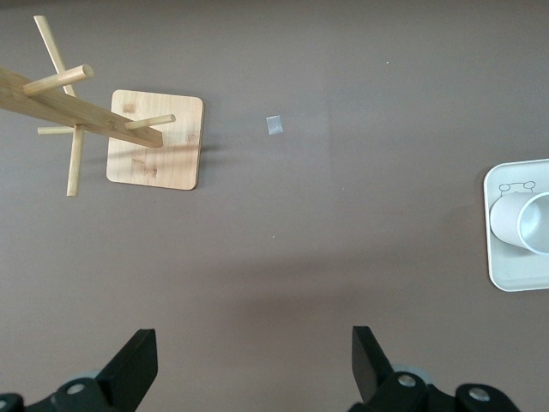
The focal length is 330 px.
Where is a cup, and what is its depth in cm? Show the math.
Pixel: (519, 215)
Opposite edges: (519, 192), (519, 245)
Size in pixels = 245 - 192 = 53 px
Real size: about 8.5 cm
Distance = focal length * real size / size in pixels = 330 * 8.5 / 53 = 52.9 cm
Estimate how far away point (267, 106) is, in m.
0.570
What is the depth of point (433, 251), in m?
0.575
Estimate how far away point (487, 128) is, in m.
0.555
